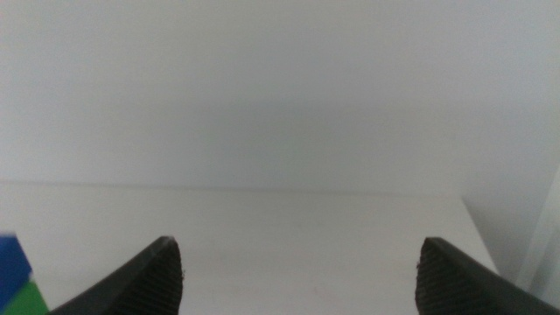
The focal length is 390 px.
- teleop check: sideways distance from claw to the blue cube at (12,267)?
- Close to 9.5 in left.
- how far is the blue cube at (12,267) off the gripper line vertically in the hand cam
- Offset is 5.4 in down.
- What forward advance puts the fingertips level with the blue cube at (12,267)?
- It's 7.5 in.
